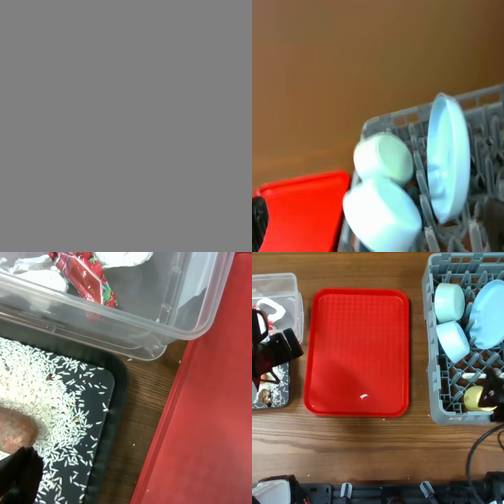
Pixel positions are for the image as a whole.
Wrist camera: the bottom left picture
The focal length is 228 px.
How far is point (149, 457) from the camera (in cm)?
23.0
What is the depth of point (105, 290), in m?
0.213
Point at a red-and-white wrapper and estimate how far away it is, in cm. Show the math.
Position in the image: (85, 279)
Edge pixels: (73, 285), (100, 264)
Span in pixels = √((100 - 73)² + (285 - 264)²) = 34 px
True span ≈ 3.3 cm
Depth = focal length · true span / span in pixels = 228 · 3.3 / 34 = 22.1 cm
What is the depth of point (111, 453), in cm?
23.6
